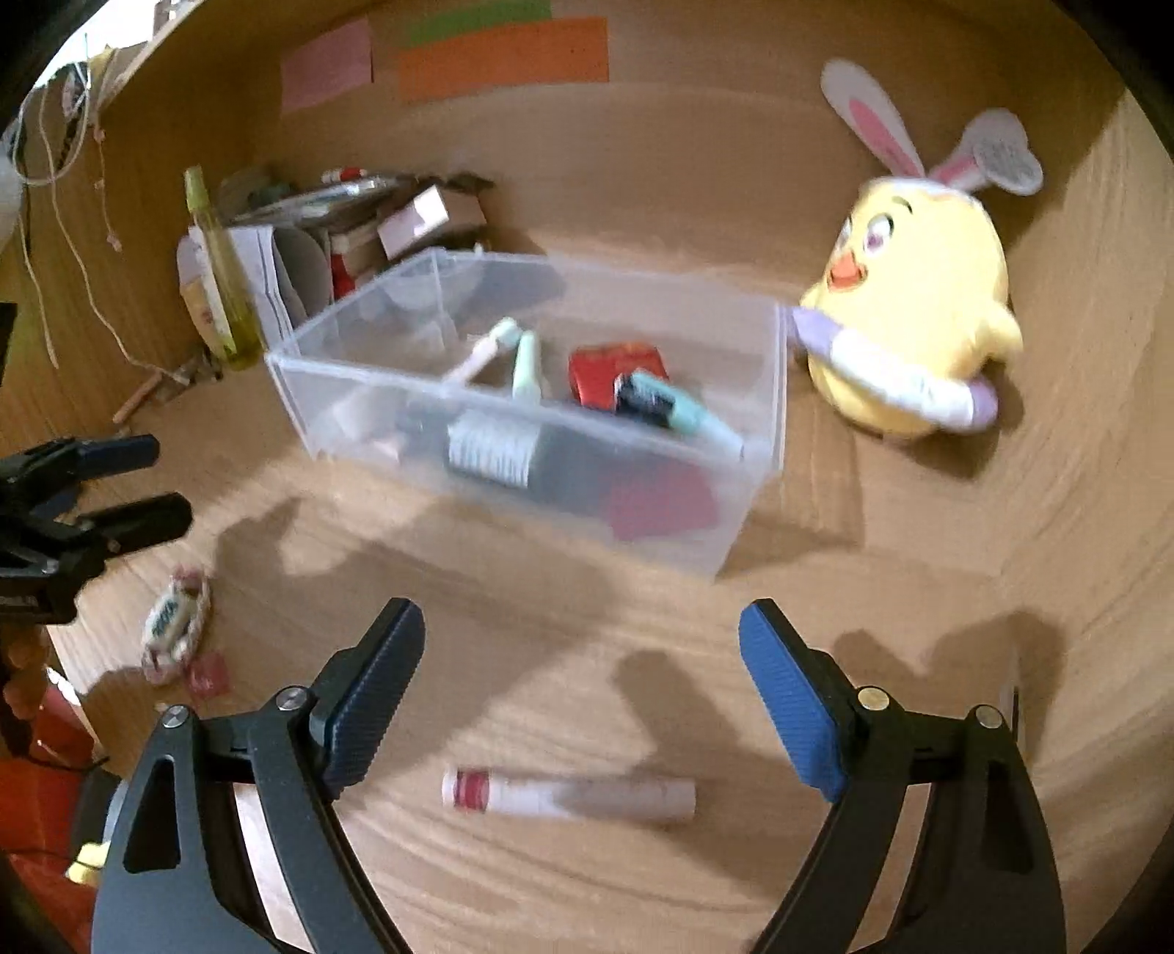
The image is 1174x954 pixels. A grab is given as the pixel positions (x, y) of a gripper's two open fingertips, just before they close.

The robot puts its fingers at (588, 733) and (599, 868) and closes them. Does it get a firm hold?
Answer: Yes

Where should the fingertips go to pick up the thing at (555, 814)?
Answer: [[567, 848], [573, 754]]

